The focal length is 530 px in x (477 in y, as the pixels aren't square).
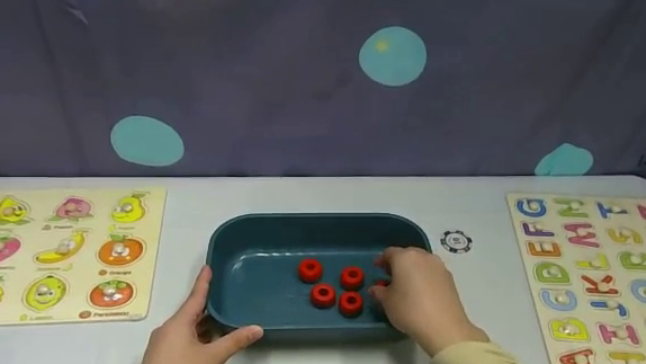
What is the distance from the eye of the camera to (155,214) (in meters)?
0.677

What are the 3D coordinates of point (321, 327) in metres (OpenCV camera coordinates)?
(-0.002, 0.177, 0.561)

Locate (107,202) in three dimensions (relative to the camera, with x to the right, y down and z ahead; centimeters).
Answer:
(-28.6, 3.0, 69.8)

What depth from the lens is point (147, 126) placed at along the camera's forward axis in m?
0.662

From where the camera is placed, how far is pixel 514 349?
1.802 feet

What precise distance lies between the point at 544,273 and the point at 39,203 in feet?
2.120

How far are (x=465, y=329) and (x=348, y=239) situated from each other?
0.250 meters

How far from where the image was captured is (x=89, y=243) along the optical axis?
639mm

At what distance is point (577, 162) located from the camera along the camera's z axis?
759mm

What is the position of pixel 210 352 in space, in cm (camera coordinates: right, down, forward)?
(-10.1, 16.9, 45.5)

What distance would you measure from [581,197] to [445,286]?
1.187 feet

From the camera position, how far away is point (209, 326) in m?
0.551

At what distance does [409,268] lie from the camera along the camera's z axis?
0.485m

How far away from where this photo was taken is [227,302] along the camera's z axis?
0.575 m

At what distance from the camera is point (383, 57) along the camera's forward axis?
2.013 feet

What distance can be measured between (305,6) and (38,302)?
1.500 feet
